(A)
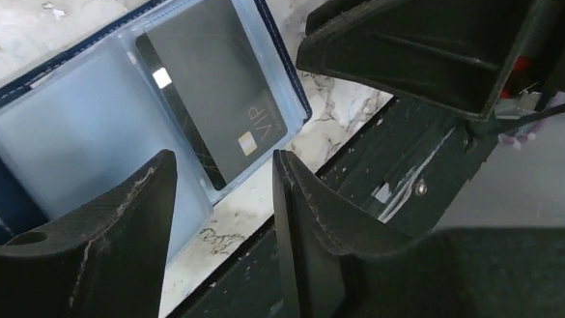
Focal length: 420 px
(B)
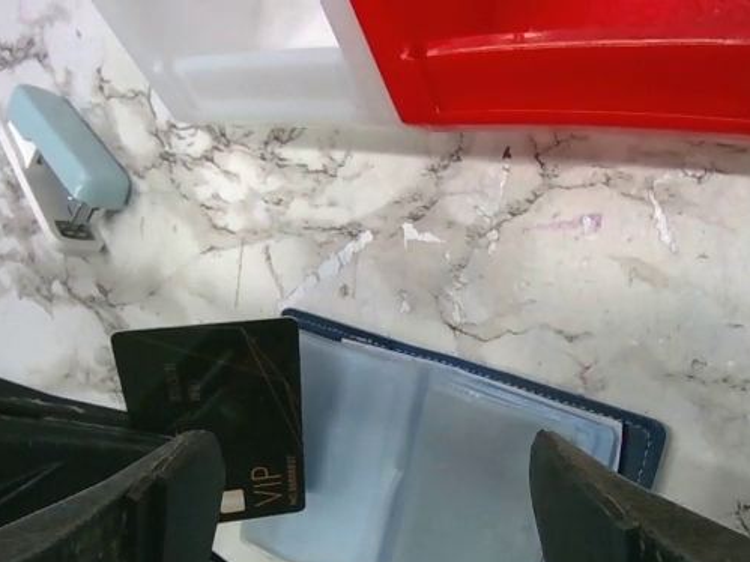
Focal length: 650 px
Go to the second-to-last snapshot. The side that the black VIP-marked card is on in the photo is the left.
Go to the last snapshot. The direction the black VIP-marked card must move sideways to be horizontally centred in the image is right.
